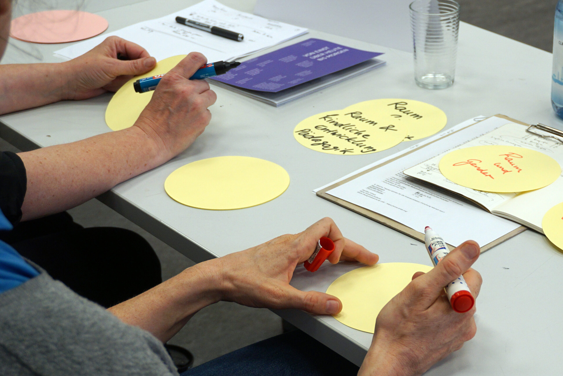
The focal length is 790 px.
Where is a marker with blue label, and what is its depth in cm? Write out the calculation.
Pixel: (197, 75)
Endpoints: (133, 87), (240, 63)
Apparent size = √((240 − 133)² + (87 − 63)²) = 110 px
Actual size ≈ 14.2 cm
Depth = focal length × actual size ÷ apparent size = 790 × 14.2 ÷ 110 = 102.0 cm
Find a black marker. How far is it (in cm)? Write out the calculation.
Pixel: (211, 29)
Endpoints: (176, 18), (244, 38)
Apparent size = √((244 − 176)² + (38 − 18)²) = 71 px
Actual size ≈ 11.7 cm
Depth = focal length × actual size ÷ apparent size = 790 × 11.7 ÷ 71 = 130.2 cm
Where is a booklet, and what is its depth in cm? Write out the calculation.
Pixel: (297, 71)
Endpoints: (209, 82), (380, 53)
Apparent size = √((380 − 209)² + (82 − 53)²) = 173 px
Actual size ≈ 25.5 cm
Depth = focal length × actual size ÷ apparent size = 790 × 25.5 ÷ 173 = 116.4 cm
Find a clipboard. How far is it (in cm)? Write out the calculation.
Pixel: (409, 229)
Endpoints: (318, 195), (561, 141)
Apparent size = √((561 − 318)² + (195 − 141)²) = 249 px
Actual size ≈ 26.7 cm
Depth = focal length × actual size ÷ apparent size = 790 × 26.7 ÷ 249 = 84.7 cm
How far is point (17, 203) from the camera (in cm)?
87.6
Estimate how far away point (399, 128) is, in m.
1.020
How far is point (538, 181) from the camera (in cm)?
87.0
